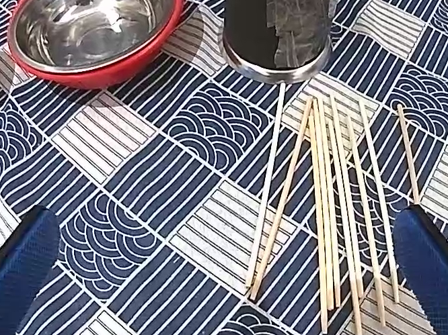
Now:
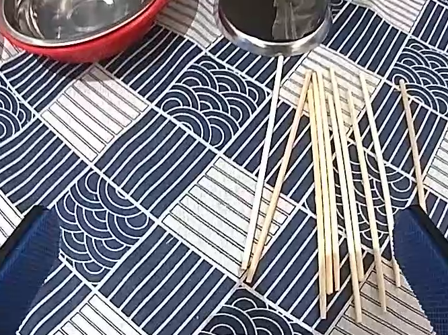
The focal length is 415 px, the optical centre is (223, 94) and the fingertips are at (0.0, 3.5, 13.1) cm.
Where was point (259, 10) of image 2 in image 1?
[262, 39]
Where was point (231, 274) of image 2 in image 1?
[235, 292]
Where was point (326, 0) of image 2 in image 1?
[326, 29]
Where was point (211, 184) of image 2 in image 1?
[216, 206]
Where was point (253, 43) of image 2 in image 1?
[256, 71]
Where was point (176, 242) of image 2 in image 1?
[183, 261]
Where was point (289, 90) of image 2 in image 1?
[291, 116]
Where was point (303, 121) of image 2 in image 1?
[304, 146]
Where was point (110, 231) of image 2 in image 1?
[119, 251]
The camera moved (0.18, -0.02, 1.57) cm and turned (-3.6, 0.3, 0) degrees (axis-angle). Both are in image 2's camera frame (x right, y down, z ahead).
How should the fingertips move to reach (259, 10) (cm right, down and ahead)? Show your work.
In image 1: (262, 39)
Lens distortion: small
Corrected for the turn = (262, 39) rotated by (3.6, -0.3, 0) degrees = (260, 12)
Disparity in y = 12 - 10 = 2 px, too small to triangulate
Depth ≈ 34.4 cm
Right of the camera ≈ 3.1 cm
Down from the camera ≈ -7.1 cm
From the fingertips = (right, down, depth) - fingertips = (3.1, -7.1, 34.4) - (0.0, 3.5, 13.1) = (3.1, -10.6, 21.3) cm
If I closed now, would that point be between the fingertips? no
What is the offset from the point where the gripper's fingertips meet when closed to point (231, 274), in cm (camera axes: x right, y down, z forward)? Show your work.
In image 1: (235, 292)
Lens distortion: too large to triangulate
Depth ≈ 28.1 cm
Right of the camera ≈ 0.6 cm
Down from the camera ≈ 13.2 cm
From the fingertips = (right, down, depth) - fingertips = (0.6, 13.2, 28.1) - (0.0, 3.5, 13.1) = (0.6, 9.7, 15.0) cm
If I closed now, would that point be between the fingertips? no
